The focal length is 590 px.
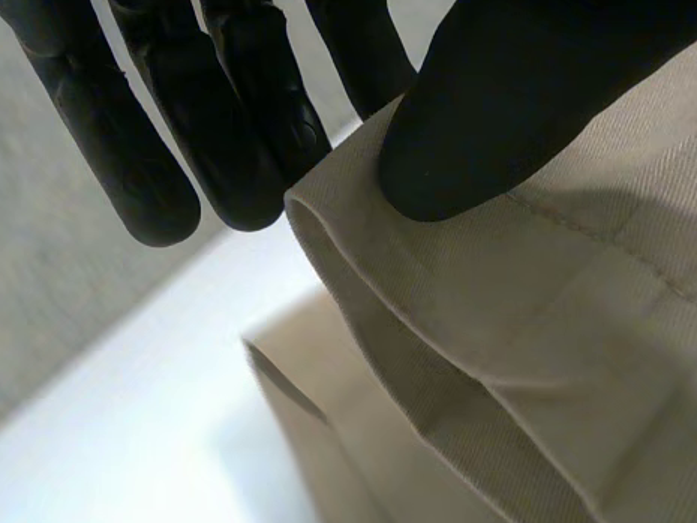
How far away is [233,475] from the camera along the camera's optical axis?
0.981 ft

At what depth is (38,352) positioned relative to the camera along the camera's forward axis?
55.5 cm

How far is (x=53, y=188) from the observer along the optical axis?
0.538 metres

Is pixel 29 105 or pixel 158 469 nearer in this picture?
pixel 158 469

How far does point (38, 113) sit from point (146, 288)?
19.7cm

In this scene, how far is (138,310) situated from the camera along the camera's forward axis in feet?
1.915

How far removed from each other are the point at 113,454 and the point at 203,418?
78 millimetres

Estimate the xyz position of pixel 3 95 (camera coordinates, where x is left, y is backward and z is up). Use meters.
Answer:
(0.310, -0.505, 0.150)

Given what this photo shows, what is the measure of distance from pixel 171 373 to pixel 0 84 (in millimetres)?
309

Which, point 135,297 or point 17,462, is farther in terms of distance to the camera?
point 135,297

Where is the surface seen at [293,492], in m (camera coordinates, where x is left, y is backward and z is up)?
(0.025, -0.269, -0.104)

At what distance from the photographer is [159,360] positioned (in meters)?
0.462

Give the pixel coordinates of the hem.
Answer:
[435, 321]

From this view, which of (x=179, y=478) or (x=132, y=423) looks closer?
(x=179, y=478)

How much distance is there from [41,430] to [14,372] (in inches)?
3.75

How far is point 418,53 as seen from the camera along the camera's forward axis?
713 millimetres

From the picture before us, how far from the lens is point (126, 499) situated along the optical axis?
335 mm

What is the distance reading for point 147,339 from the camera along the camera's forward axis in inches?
20.25
